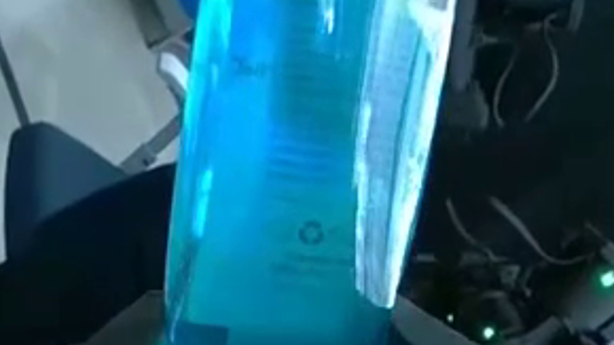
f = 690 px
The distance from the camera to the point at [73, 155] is 1.4 metres.
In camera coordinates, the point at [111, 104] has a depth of 3.0 metres.
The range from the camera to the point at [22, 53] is 2.5 metres.
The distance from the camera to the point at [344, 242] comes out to 0.1 metres.
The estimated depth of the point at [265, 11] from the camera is 0.1 metres.
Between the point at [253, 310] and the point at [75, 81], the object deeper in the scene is the point at [75, 81].
